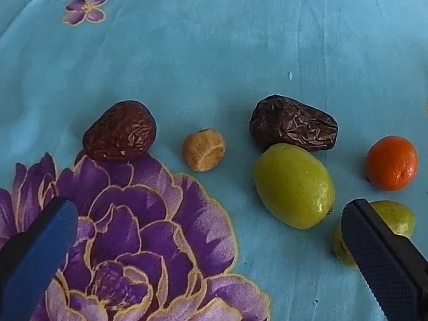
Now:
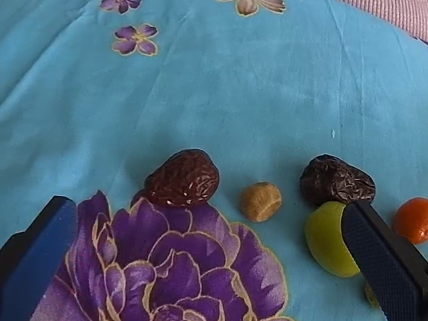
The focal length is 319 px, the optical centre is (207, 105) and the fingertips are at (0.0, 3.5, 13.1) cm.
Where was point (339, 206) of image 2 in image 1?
[287, 147]
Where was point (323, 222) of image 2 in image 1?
[270, 165]
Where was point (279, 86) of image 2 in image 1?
[229, 33]
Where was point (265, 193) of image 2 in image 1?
[204, 139]
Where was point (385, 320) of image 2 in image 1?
[363, 284]
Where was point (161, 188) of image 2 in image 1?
[95, 141]
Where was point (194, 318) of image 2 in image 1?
[134, 275]
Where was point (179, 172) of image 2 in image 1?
[110, 123]
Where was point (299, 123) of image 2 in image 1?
[250, 68]
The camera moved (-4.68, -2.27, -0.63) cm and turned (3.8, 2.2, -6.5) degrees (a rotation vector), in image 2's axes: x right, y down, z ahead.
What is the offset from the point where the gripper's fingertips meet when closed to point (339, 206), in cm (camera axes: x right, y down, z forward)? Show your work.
In image 1: (287, 147)
Lens distortion: too large to triangulate
Depth ≈ 17.4 cm
Right of the camera ≈ 8.0 cm
Down from the camera ≈ 6.0 cm
Offset = (right, down, depth) − fingertips = (8.0, 6.0, 17.4) − (0.0, 3.5, 13.1) = (8.0, 2.5, 4.3) cm
Would the fingertips close on that exact spot? no
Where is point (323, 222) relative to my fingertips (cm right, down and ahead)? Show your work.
In image 1: (270, 165)
Lens distortion: too large to triangulate
Depth ≈ 17.0 cm
Right of the camera ≈ 6.9 cm
Down from the camera ≈ 6.9 cm
Offset = (right, down, depth) − fingertips = (6.9, 6.9, 17.0) − (0.0, 3.5, 13.1) = (6.9, 3.4, 3.9) cm
Would the fingertips close on that exact spot? no
